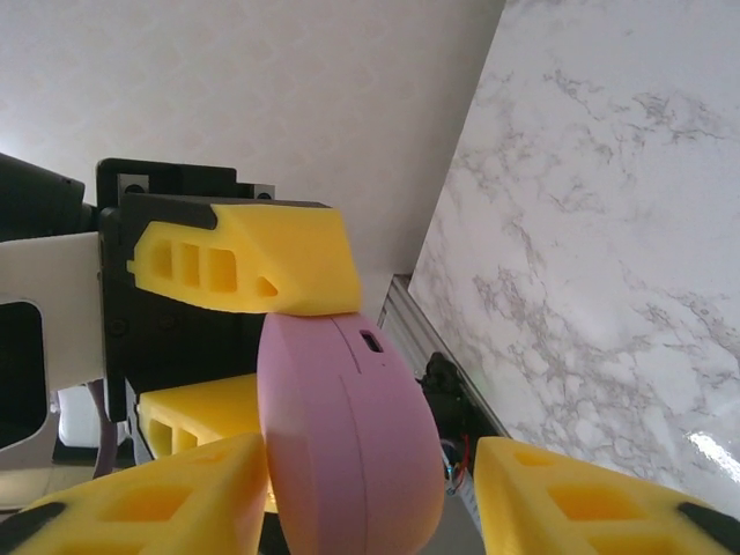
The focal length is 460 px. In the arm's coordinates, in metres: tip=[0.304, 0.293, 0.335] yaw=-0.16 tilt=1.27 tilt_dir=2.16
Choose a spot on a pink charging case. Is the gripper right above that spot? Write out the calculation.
Pink charging case: pixel (345, 415)
Spot straight below the gripper: (371, 454)
Offset right in the image ≈ 0.015 m (as if seen from straight overhead; perspective puts the point's pixel left of the landing spot)
Offset up in the image ≈ 0.007 m
Image right, in the arm's axes = (cos(yaw), sin(yaw)) = (cos(-0.16), sin(-0.16)) = (0.987, -0.159)
Image up, in the arm's axes = (-sin(yaw), cos(yaw)) = (0.159, 0.987)
Move = offset right × image right + offset up × image up = 0.015 × (0.987, -0.159) + 0.007 × (0.159, 0.987) = (0.016, 0.005) m
Goal = tip + move = (0.304, 0.293) + (0.016, 0.005) = (0.320, 0.298) m
Length of the move = √(0.016² + 0.005²) = 0.017 m
Lined up (within 0.02 m)? 0.017 < 0.02, so yes
